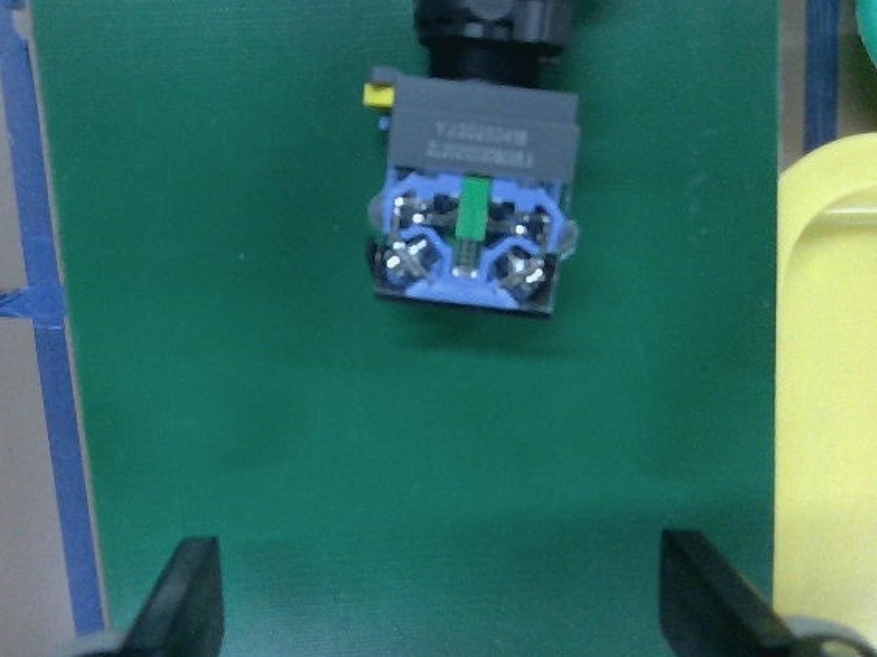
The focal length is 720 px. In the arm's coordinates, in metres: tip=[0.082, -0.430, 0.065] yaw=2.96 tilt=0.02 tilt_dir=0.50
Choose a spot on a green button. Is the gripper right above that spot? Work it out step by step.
Green button: pixel (473, 180)
Going straight down, the gripper lands at: (437, 555)
Error right in the picture ≈ 0.004 m
Error up in the picture ≈ 0.081 m
Picture right, in the arm's axes = (cos(yaw), sin(yaw)) = (cos(2.96), sin(2.96)) = (-0.984, 0.181)
Picture up, in the arm's axes = (-sin(yaw), cos(yaw)) = (-0.181, -0.984)
Move = error right × picture right + error up × picture up = 0.004 × (-0.984, 0.181) + 0.081 × (-0.181, -0.984) = (-0.019, -0.079) m
Target = tip + move = (0.082, -0.430) + (-0.019, -0.079) = (0.063, -0.509) m
Length of the move = √((-0.019)² + (-0.079)²) = 0.081 m
Lined up (within 0.02 m)? 0.081 ≥ 0.02, so no
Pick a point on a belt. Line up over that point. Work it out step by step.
Belt: pixel (240, 384)
Going straight down, the gripper lands at: (437, 555)
Error right in the picture ≈ -0.043 m
Error up in the picture ≈ 0.040 m
Picture right, in the arm's axes = (cos(yaw), sin(yaw)) = (cos(2.96), sin(2.96)) = (-0.984, 0.181)
Picture up, in the arm's axes = (-sin(yaw), cos(yaw)) = (-0.181, -0.984)
Move = error right × picture right + error up × picture up = -0.043 × (-0.984, 0.181) + 0.040 × (-0.181, -0.984) = (0.035, -0.047) m
Target = tip + move = (0.082, -0.430) + (0.035, -0.047) = (0.117, -0.477) m
Length of the move = √(0.035² + (-0.047)²) = 0.059 m
Lined up before moving (within 0.02 m)? 0.059 ≥ 0.02, so no
